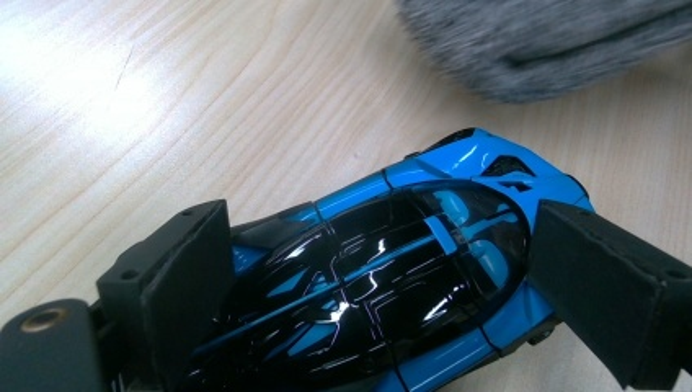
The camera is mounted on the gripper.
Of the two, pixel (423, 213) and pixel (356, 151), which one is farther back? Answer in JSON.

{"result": "pixel (356, 151)"}

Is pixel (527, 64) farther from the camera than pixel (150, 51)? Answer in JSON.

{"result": false}

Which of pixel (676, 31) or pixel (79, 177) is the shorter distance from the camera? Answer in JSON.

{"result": "pixel (676, 31)"}

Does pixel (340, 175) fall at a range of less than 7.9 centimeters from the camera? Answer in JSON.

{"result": false}

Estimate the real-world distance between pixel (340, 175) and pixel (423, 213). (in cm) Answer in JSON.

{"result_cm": 5.1}

